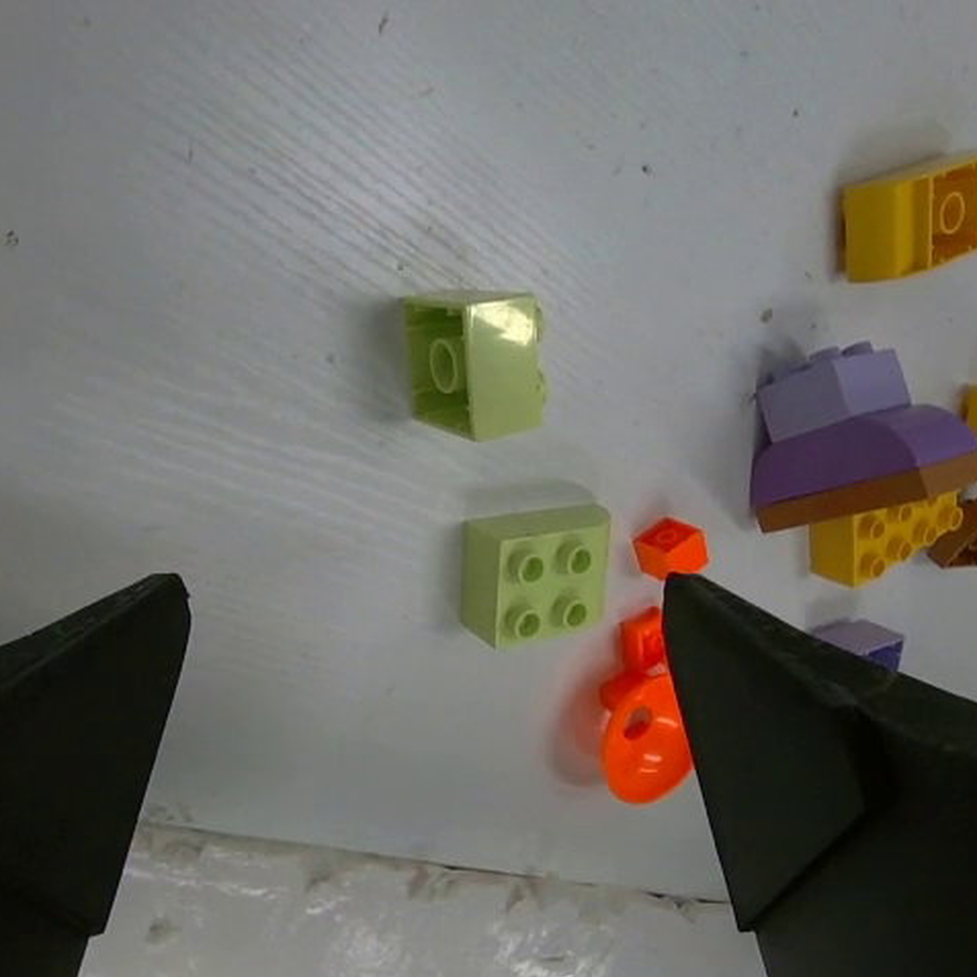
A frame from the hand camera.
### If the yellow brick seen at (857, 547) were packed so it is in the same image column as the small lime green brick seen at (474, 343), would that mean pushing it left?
yes

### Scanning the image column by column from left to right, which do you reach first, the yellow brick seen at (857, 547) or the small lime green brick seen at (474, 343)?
the small lime green brick

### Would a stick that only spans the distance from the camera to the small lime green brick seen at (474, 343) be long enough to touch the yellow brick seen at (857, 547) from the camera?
no

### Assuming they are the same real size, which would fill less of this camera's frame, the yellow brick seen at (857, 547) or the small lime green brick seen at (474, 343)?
the yellow brick

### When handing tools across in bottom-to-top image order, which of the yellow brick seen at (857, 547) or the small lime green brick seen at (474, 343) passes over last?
the small lime green brick

